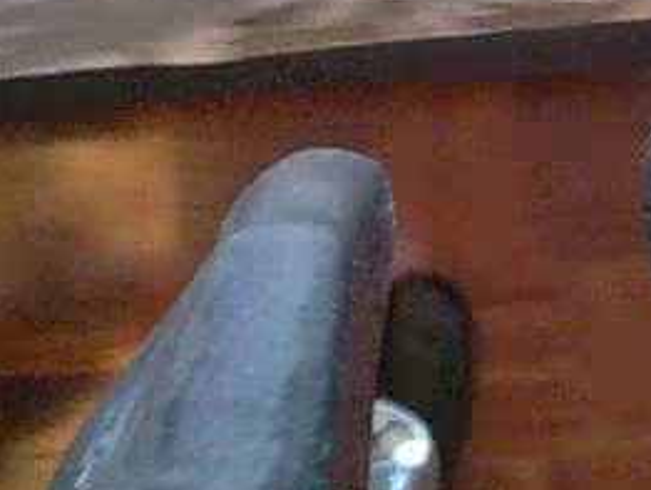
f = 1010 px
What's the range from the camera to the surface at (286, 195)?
8.2cm

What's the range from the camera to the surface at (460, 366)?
70.6cm

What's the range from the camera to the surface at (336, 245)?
7.6cm

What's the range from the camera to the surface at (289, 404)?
6.3cm

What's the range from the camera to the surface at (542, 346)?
70.2cm

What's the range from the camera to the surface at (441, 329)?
70.5cm

